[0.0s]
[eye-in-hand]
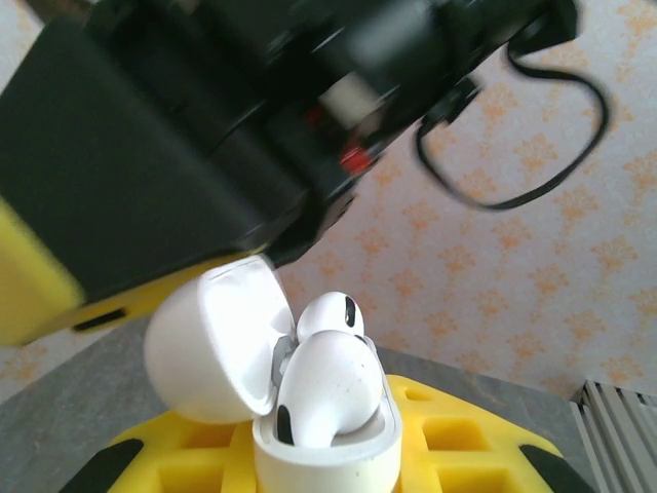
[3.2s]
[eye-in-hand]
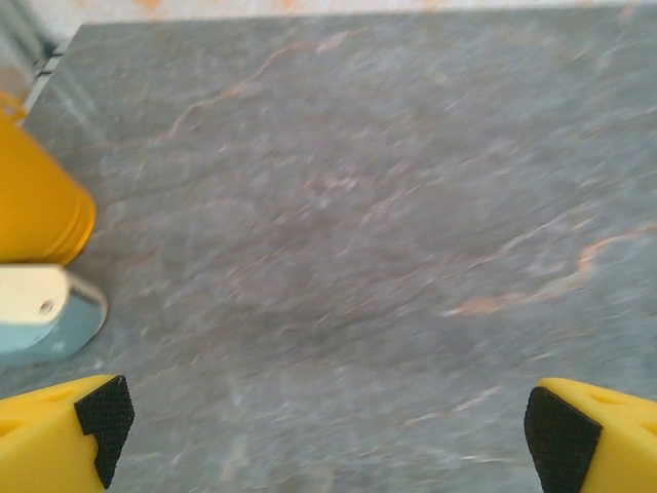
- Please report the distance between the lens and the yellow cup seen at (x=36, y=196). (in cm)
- 24.8 cm
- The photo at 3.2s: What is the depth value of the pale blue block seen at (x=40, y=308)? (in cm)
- 22.3 cm
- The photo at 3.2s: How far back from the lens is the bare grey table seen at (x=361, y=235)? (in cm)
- 27.7 cm
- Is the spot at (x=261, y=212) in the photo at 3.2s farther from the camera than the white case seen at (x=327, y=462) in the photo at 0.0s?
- yes
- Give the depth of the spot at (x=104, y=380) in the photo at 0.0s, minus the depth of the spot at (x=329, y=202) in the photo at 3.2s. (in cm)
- 24.8 cm
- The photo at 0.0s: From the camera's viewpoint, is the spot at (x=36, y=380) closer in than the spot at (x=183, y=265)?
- no
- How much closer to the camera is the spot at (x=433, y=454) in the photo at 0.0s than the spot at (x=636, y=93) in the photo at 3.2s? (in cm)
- 26.4 cm
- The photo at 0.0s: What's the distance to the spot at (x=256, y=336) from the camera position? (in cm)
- 6.3 cm
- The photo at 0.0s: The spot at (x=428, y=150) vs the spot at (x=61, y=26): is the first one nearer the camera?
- no
